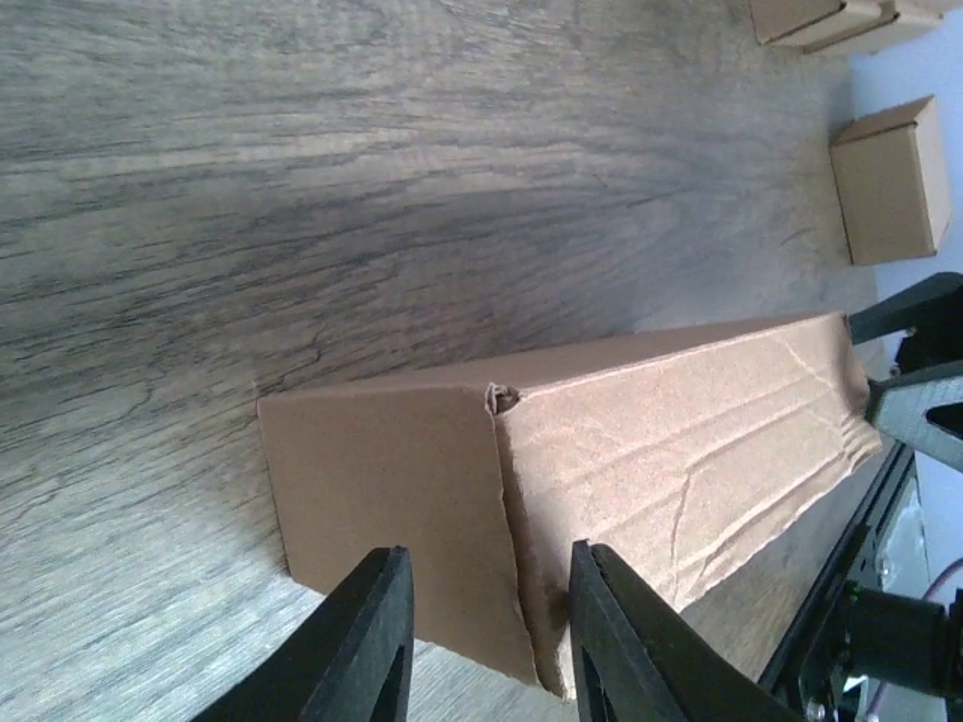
The separation between the fingertips and the box at <673, 447> measures 5.2 centimetres.
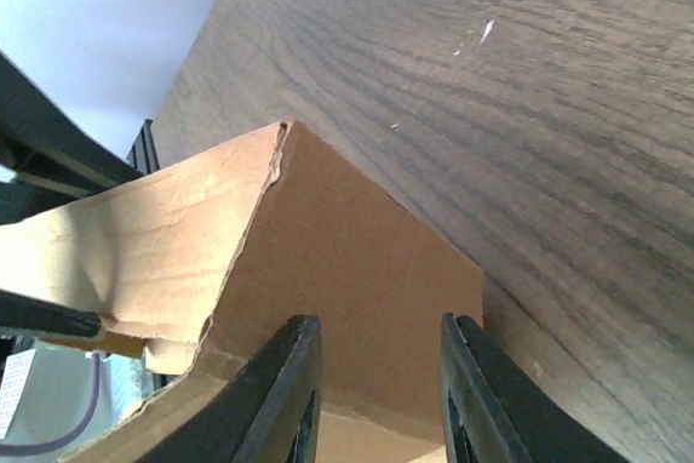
The separation between the fingertips and the paper box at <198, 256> measures 5.0 centimetres.
